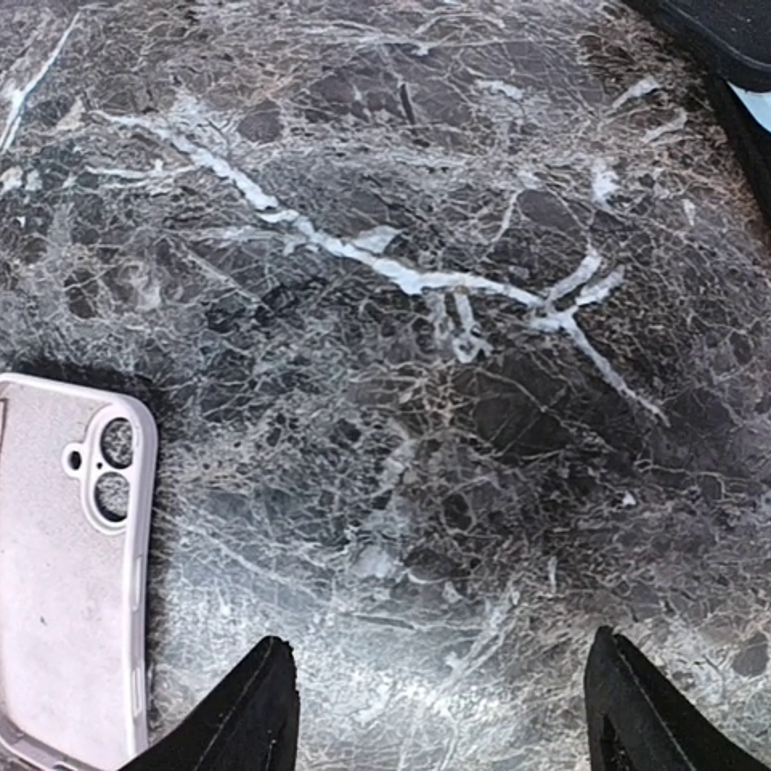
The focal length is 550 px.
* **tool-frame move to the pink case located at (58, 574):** Left: 13.2 cm, down: 3.5 cm, forward: 4.5 cm.
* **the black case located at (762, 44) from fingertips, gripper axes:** Right: 10.6 cm, up: 13.1 cm, forward: 11.2 cm.
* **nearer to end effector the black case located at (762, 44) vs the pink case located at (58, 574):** The pink case.
